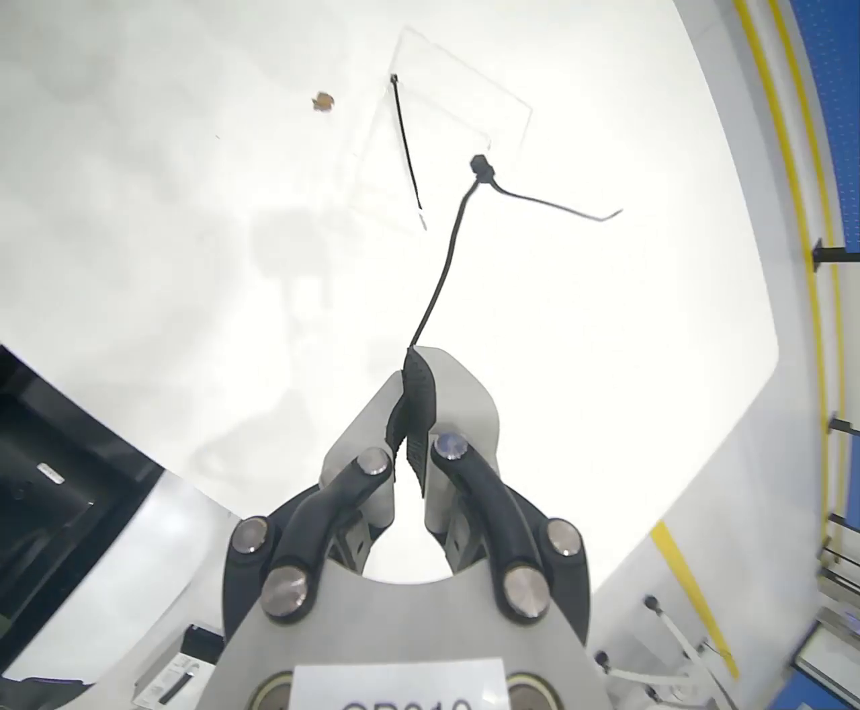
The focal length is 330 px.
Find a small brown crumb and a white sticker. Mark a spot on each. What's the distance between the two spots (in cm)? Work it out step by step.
Small brown crumb: at (324, 102), depth ≈ 20.5 cm
White sticker: at (452, 684), depth ≈ 5.0 cm
Gap across the image ≈ 22.6 cm
Depth gap = 20.5 − 5.0 = 15.5 cm
Distance = √(gap across the image² + depth gap²) = √(22.6² + 15.5²) = 27.4 cm
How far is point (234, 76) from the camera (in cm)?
18.7
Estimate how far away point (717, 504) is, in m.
1.65
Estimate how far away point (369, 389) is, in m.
0.25
